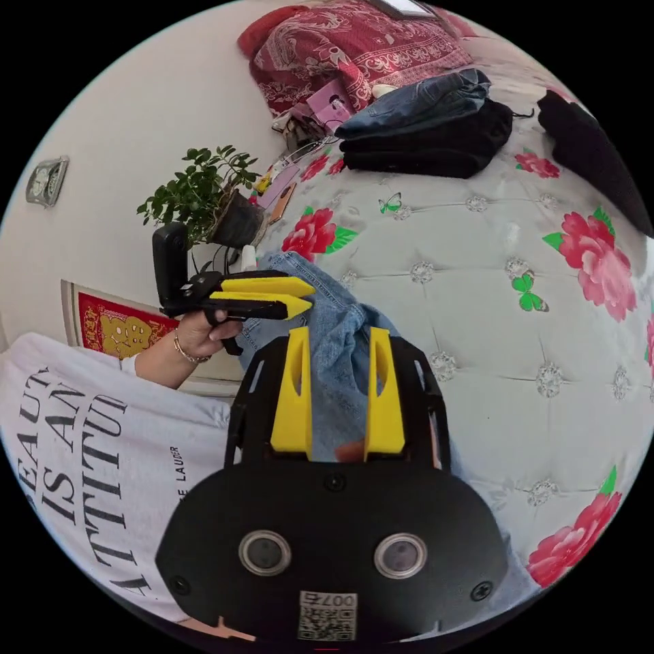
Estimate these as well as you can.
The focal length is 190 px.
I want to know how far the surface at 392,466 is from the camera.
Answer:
4.7 centimeters
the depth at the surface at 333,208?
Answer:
48.9 centimeters
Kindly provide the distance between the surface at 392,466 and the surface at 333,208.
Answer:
59.6 centimeters
